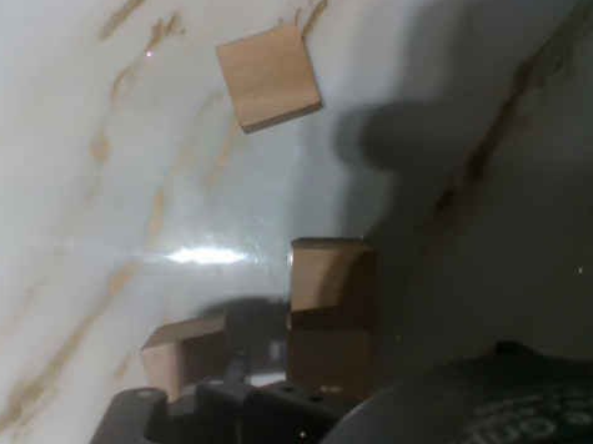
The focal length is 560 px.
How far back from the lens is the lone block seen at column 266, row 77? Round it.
20 cm

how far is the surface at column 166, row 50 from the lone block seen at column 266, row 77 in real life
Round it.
5 cm

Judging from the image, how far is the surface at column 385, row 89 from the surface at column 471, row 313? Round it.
10 cm

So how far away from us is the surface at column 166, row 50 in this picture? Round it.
22 cm

